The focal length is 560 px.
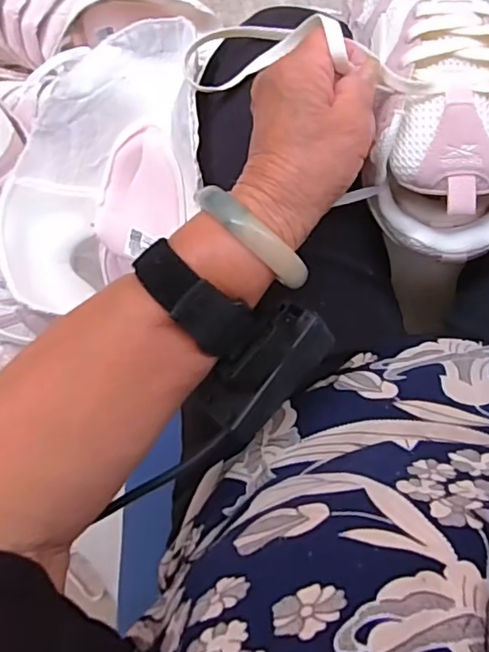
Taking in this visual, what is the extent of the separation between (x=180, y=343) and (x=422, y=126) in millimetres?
177

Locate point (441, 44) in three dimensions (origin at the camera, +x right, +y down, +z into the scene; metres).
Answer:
(0.110, -0.157, 0.281)

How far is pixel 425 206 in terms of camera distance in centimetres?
34.2

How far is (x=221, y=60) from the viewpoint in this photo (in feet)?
1.149

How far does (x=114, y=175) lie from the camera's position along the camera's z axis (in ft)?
1.394

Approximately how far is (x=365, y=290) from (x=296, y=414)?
93 mm

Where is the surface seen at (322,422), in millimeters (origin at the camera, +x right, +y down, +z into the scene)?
(46, 51, 324)

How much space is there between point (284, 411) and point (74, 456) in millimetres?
132

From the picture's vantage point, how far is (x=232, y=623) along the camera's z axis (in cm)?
21.5

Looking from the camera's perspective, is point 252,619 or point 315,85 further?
point 315,85

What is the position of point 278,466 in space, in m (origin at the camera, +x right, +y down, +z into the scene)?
(0.021, 0.073, 0.321)

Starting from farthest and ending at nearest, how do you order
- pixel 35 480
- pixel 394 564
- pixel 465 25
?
pixel 465 25 > pixel 35 480 > pixel 394 564

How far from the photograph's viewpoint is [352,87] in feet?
0.886

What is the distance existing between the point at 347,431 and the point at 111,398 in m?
0.130

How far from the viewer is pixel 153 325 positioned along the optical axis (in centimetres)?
25.1

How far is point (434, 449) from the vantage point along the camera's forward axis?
0.895ft

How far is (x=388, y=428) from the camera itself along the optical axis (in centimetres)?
30.2

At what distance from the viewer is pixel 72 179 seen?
0.429 metres

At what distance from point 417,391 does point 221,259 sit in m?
0.139

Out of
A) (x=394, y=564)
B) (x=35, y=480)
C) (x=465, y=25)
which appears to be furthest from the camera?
(x=465, y=25)

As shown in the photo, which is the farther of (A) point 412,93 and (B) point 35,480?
(A) point 412,93

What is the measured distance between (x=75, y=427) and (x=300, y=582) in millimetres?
103

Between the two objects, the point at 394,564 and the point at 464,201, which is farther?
the point at 464,201
